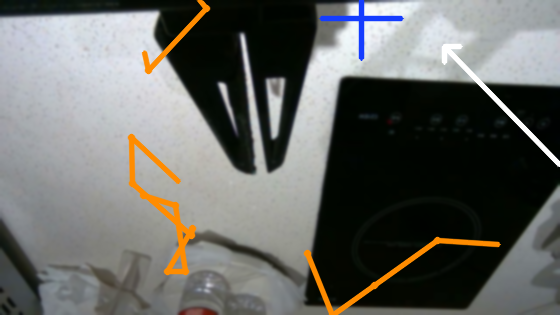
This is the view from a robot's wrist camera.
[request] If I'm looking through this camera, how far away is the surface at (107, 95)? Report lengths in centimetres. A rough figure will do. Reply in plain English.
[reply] Approximately 32 cm.
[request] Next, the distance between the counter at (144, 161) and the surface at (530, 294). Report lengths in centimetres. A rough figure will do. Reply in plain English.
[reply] Roughly 69 cm in a straight line.
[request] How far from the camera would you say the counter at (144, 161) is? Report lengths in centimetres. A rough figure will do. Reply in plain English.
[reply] About 37 cm from the camera.
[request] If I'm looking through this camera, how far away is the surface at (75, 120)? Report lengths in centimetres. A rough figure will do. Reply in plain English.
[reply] Somewhere near 34 cm.
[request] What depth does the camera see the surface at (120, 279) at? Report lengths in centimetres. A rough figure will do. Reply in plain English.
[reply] That's 49 cm.
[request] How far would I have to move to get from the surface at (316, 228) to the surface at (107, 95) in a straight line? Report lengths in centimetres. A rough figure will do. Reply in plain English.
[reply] I'd say 32 cm.
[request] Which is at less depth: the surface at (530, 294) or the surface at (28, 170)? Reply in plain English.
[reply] It looks like the surface at (28, 170) is nearer.
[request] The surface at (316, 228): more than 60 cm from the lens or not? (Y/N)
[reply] N
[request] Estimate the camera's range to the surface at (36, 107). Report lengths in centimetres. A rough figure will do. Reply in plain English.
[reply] It's about 33 cm away.
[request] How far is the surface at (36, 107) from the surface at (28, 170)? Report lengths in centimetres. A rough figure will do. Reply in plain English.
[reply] Estimated: 11 cm.
